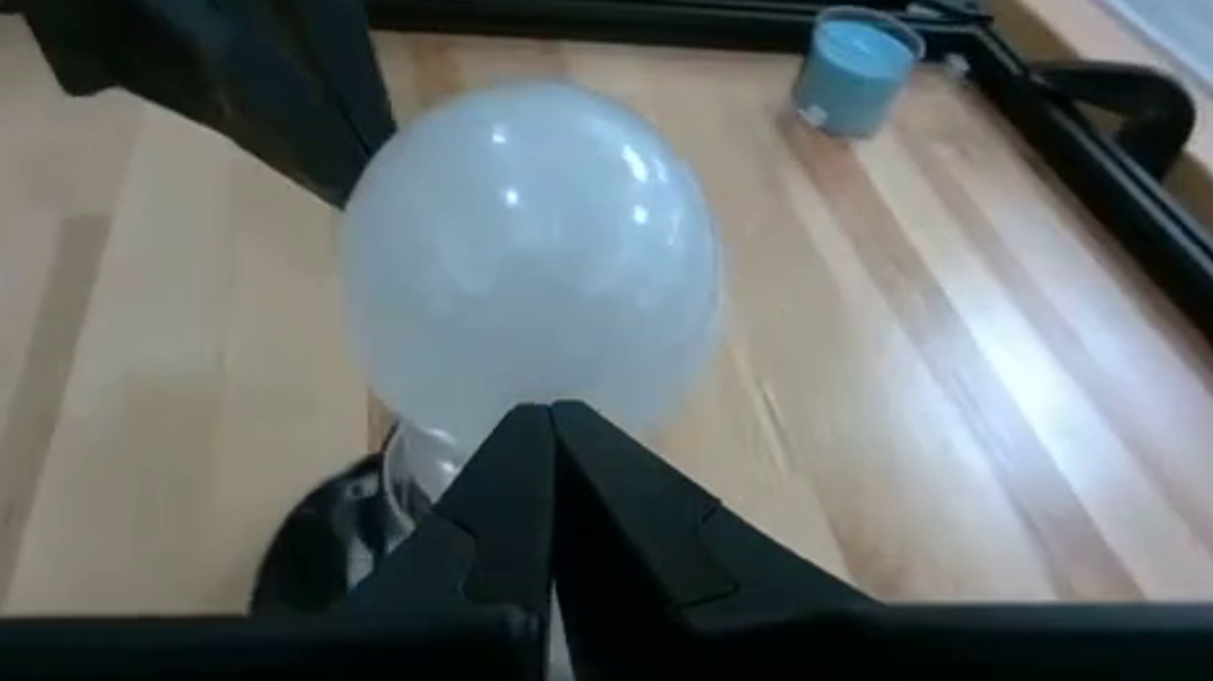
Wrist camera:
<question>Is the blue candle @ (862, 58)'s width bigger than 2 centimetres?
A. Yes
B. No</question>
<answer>A</answer>
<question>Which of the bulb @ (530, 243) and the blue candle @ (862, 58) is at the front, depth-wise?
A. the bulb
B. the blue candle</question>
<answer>A</answer>
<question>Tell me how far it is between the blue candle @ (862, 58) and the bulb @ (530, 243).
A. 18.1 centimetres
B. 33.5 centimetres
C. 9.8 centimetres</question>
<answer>B</answer>
